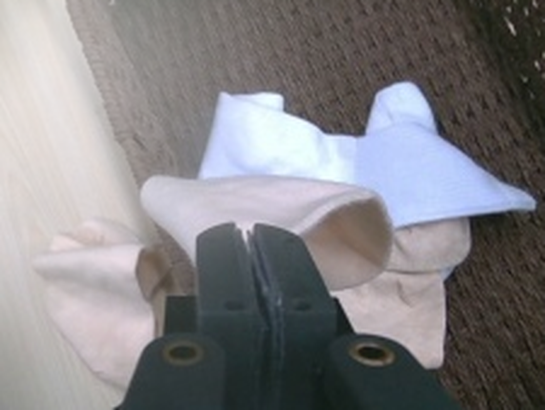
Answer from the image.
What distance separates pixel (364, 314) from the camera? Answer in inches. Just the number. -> 13.0
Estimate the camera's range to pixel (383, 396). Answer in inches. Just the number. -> 2.5
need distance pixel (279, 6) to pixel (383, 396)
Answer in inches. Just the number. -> 14.8
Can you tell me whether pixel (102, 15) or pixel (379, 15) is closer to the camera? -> pixel (102, 15)
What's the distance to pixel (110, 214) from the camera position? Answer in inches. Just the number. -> 14.5
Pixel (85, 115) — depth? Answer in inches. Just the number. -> 15.2
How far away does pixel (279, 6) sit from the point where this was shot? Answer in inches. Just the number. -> 15.7
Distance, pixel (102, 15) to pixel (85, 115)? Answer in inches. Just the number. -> 3.1
